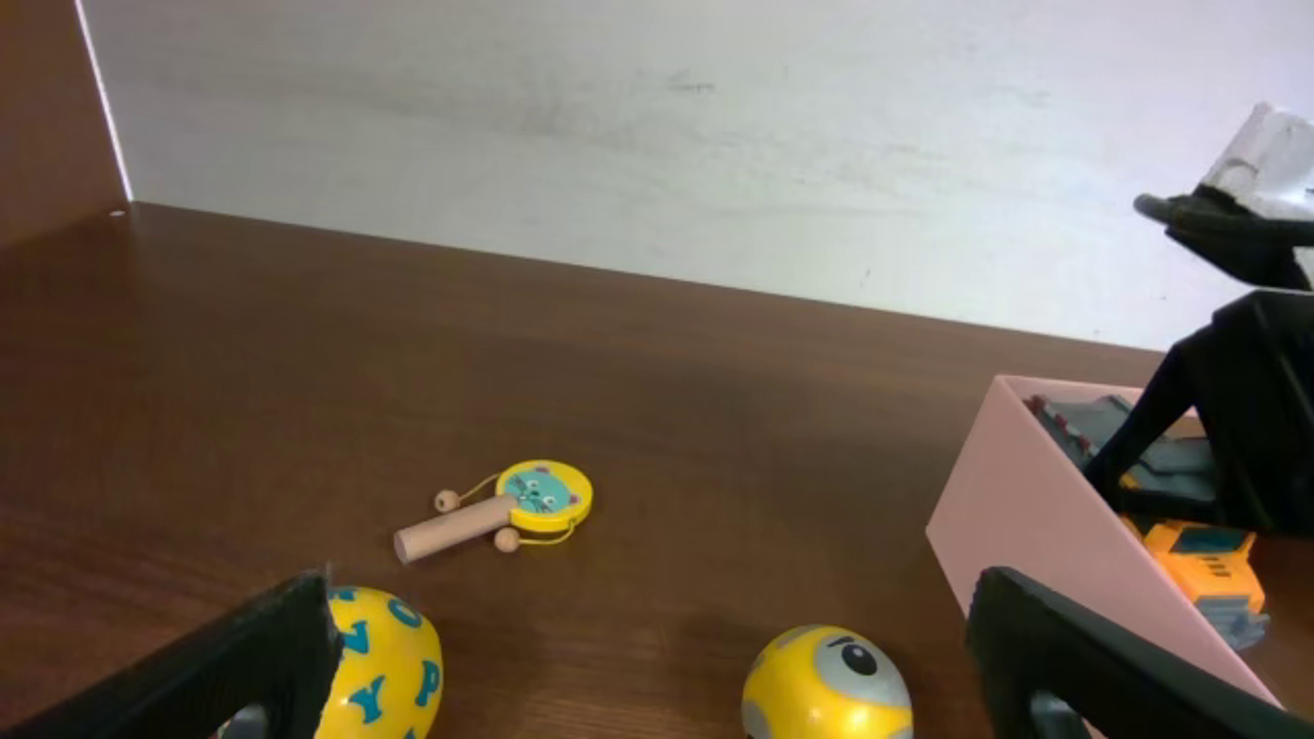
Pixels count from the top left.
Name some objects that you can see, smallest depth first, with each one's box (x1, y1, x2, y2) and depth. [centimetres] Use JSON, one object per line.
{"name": "yellow ball", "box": [316, 587, 446, 739], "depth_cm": 21.0}
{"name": "yellow ball", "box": [741, 626, 912, 739], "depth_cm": 21.8}
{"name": "pink box", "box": [926, 376, 1277, 704], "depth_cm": 29.6}
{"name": "wooden rattle drum", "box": [394, 460, 593, 562], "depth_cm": 33.6}

